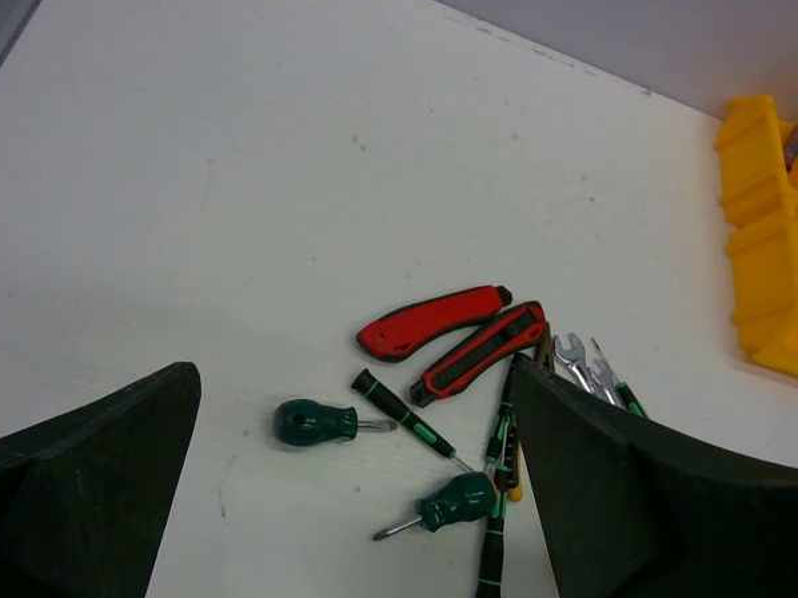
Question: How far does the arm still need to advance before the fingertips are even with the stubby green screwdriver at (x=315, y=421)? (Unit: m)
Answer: 0.09 metres or so.

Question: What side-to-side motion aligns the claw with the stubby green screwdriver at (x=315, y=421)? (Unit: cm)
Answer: Estimate: 3 centimetres to the left.

